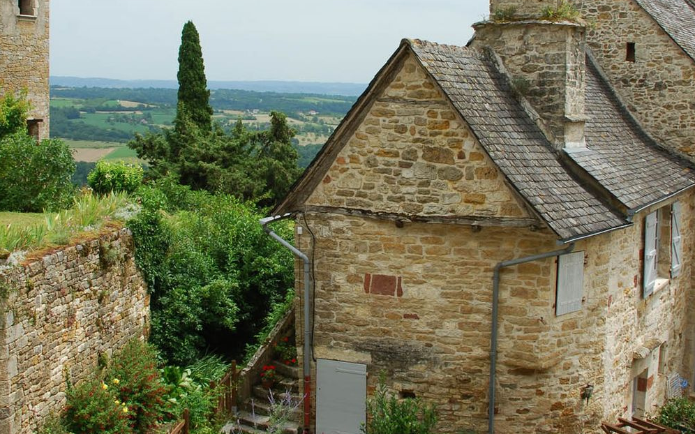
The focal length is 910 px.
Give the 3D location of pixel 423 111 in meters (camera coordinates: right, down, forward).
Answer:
(1.05, -1.46, 12.61)

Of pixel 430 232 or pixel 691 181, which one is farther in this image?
pixel 691 181

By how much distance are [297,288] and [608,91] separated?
8000mm

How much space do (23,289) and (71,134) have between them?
2390 inches

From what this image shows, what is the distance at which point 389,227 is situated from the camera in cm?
1297

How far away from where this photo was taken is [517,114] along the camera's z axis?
13.8m

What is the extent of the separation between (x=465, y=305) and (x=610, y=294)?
2.32m

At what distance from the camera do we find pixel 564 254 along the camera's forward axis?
488 inches

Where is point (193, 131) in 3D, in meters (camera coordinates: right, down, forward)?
(-5.10, -2.84, 30.06)

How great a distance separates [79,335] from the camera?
13015 millimetres

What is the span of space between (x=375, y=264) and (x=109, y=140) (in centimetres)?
5490

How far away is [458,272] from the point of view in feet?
41.9

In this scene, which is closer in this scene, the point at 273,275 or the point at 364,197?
the point at 364,197

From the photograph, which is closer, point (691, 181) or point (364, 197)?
point (364, 197)

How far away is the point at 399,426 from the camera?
1205 cm

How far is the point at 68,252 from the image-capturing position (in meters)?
12.6

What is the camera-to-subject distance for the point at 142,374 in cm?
1372

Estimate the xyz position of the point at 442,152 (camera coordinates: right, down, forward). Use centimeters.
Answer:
(131, -89, 1259)

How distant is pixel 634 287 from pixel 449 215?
3.93 m

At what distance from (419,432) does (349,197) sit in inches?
134

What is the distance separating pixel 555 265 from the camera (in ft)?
40.7
